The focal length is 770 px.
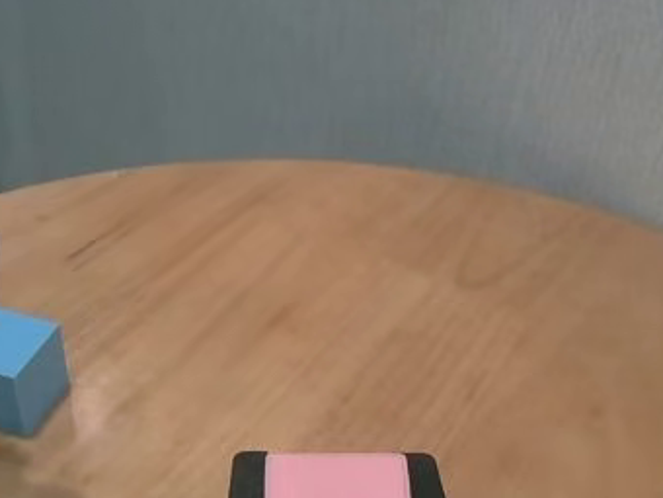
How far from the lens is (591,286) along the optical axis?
0.37 metres

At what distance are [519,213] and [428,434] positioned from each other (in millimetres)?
175

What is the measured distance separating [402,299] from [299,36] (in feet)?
0.93

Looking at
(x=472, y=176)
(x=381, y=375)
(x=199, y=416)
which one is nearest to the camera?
(x=199, y=416)

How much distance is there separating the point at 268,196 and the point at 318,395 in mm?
148

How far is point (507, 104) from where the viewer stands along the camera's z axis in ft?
1.52

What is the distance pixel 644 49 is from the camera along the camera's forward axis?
15.62 inches

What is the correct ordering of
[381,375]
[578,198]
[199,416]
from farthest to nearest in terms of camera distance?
[578,198], [381,375], [199,416]

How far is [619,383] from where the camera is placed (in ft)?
1.03

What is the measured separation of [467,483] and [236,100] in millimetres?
447

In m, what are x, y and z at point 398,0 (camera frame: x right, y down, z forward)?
(0.042, -0.155, 0.491)

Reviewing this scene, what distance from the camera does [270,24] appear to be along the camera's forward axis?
22.86 inches

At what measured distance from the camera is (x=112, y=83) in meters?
0.77

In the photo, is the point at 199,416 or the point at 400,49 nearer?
the point at 199,416

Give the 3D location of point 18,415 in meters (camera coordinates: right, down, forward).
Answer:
(-0.107, 0.057, 0.255)

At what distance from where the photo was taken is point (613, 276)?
37.8 cm

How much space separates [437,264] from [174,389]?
0.483 feet

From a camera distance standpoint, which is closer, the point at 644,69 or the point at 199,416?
the point at 199,416

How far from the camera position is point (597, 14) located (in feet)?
1.34

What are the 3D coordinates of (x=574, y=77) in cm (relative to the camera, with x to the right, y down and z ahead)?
(13.1, -9.3, 42.8)

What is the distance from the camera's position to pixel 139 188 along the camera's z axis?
1.336 ft

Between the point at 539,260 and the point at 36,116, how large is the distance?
737mm

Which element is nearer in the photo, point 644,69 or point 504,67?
point 644,69
